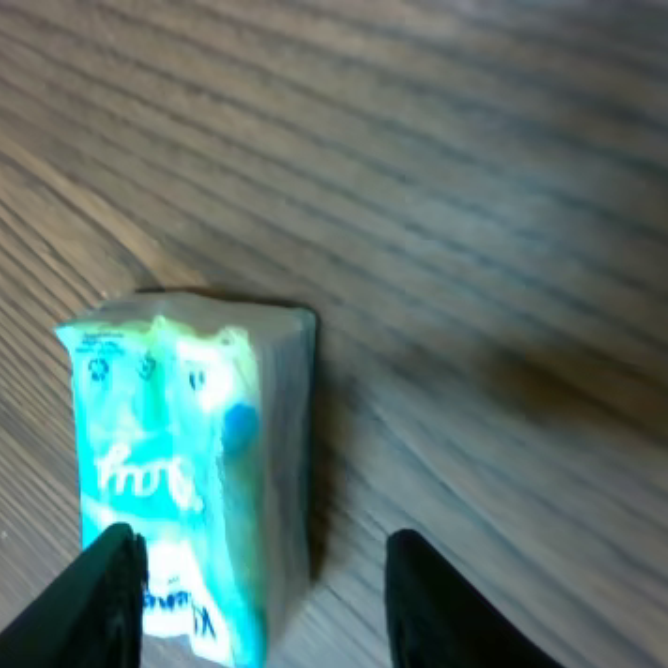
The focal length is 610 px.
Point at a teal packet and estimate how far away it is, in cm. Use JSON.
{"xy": [186, 468], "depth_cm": 11.4}
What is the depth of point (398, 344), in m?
0.12
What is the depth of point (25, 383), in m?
0.17
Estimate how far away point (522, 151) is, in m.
0.10
